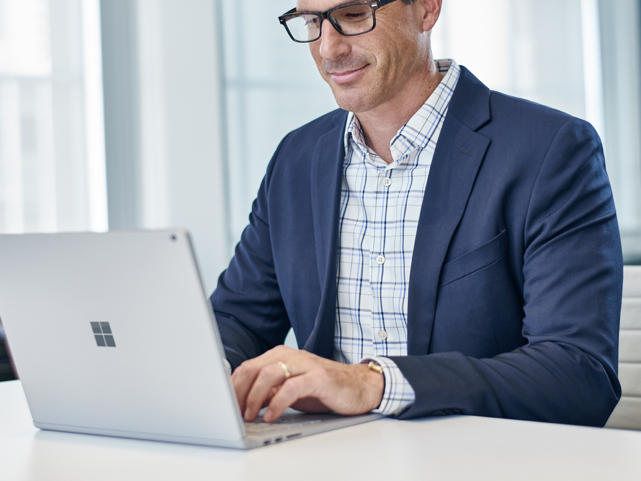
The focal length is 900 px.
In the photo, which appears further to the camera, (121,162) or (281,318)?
(121,162)

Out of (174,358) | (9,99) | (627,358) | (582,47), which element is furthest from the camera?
(9,99)

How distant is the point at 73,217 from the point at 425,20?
8.48 ft

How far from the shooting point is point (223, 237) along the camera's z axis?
12.3ft

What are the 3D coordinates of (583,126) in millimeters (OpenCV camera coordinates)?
(430, -187, 1462)

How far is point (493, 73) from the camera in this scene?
3.60 meters

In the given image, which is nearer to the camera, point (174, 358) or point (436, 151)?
point (174, 358)

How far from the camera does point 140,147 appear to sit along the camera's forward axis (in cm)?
387

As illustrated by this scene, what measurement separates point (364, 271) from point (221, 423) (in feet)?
2.09

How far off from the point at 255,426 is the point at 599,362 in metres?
0.50

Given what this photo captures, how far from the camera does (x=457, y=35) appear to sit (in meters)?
3.68

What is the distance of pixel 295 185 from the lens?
172 cm

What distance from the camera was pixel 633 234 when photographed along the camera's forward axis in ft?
9.70

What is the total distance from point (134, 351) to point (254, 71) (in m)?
2.89

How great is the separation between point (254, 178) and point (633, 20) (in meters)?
1.67

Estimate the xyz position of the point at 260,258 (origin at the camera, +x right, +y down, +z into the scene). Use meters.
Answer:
(-0.12, 0.03, 1.76)

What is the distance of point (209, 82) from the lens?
370 centimetres

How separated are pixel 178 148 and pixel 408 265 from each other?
2.32 metres

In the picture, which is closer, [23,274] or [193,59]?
[23,274]

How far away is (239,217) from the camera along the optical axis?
12.6 ft

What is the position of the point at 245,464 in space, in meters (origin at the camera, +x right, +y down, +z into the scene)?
(-0.08, 0.24, 0.96)

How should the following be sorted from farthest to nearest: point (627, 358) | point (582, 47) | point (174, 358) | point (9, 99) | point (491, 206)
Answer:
point (9, 99) > point (582, 47) > point (627, 358) > point (491, 206) > point (174, 358)

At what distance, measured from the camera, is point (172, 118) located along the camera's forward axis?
3708 millimetres
